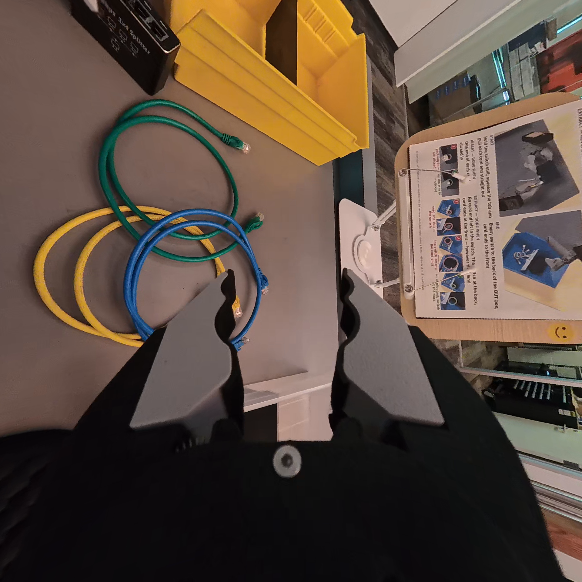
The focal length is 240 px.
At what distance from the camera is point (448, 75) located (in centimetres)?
264.7

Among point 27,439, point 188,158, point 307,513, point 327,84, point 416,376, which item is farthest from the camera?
point 327,84

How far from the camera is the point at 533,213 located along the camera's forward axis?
0.33 metres

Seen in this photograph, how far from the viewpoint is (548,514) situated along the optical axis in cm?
187.6

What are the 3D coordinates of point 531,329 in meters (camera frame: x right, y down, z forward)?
(0.320, 0.052, 0.324)

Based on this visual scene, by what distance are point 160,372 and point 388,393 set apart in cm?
6.7

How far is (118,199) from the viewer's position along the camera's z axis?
0.826 ft

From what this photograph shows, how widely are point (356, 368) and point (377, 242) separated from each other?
570mm

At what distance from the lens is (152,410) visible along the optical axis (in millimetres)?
64

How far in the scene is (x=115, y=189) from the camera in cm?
25.0

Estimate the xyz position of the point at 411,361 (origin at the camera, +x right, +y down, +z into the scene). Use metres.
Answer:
(0.038, 0.022, 0.078)

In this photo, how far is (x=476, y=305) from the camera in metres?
0.35

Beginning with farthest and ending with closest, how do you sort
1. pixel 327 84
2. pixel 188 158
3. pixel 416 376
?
1. pixel 327 84
2. pixel 188 158
3. pixel 416 376

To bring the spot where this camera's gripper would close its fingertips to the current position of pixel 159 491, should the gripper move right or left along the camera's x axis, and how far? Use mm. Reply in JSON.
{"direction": "left", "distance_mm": 23}

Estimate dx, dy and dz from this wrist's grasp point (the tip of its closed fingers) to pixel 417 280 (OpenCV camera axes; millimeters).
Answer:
(200, -5, 227)

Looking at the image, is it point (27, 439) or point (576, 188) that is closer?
point (27, 439)

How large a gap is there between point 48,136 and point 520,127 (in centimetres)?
56.1

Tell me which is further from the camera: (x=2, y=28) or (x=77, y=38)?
(x=77, y=38)

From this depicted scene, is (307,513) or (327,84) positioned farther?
(327,84)

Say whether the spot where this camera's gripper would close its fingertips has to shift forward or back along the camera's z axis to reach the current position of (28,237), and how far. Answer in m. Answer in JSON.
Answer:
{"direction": "forward", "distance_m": 0.052}

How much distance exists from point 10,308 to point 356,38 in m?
0.61

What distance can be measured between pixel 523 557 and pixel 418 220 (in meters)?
0.41

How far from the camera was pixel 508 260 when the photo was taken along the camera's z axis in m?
0.34

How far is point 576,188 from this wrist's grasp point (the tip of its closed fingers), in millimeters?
417

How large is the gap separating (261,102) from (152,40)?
0.434 feet

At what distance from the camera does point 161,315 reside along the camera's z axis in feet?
0.89

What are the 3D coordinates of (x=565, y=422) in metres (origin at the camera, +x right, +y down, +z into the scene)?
(3.761, 1.799, 3.342)
